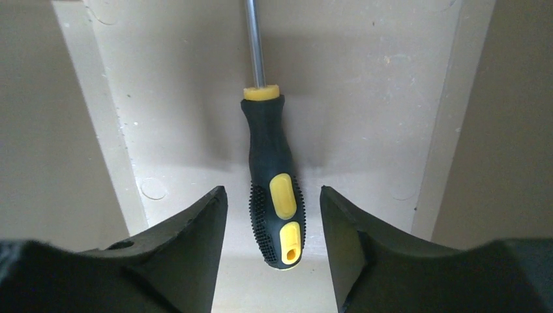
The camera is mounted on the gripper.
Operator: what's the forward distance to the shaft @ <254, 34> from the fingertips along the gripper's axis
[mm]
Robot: Looks like 43 mm.
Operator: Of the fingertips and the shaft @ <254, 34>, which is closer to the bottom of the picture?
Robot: The fingertips are closer to the bottom edge than the shaft @ <254, 34>.
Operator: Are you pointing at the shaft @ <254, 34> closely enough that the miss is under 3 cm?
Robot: no
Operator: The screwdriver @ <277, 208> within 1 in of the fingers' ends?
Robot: yes
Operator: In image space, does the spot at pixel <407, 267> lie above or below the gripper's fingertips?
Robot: In the frame, the spot at pixel <407, 267> is below the gripper's fingertips.
